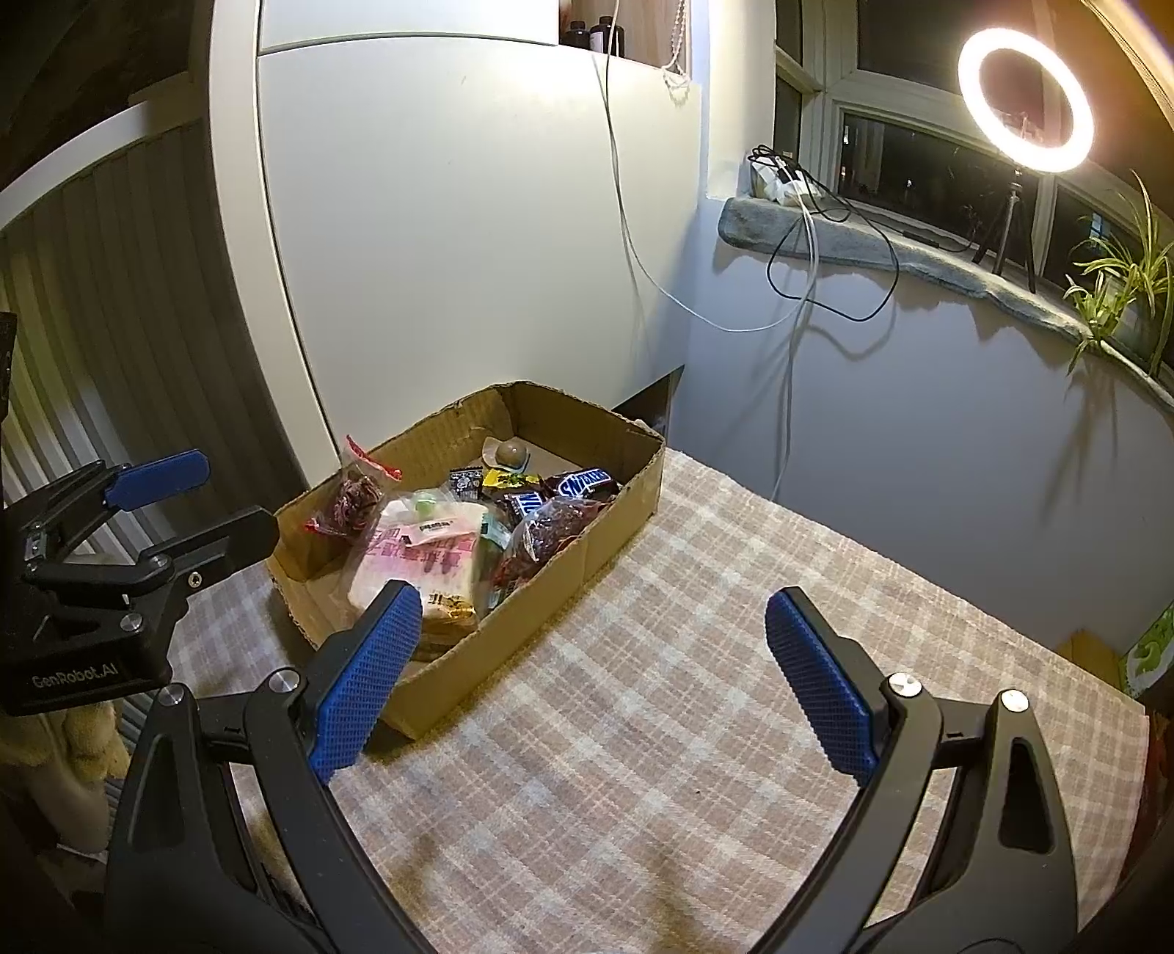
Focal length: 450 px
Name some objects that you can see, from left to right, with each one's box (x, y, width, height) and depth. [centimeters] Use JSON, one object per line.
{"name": "white cabinet", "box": [258, 36, 443, 409], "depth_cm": 35.7}
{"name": "brown cardboard box", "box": [267, 382, 397, 356], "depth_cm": 28.0}
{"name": "clear plastic snack bag", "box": [304, 435, 98, 106], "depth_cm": 28.2}
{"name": "clear plastic snack bag", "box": [493, 497, 114, 95], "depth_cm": 26.1}
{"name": "Snickers candy bar", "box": [497, 490, 49, 37], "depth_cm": 30.9}
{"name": "Snickers candy bar", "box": [545, 468, 74, 34], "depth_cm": 33.1}

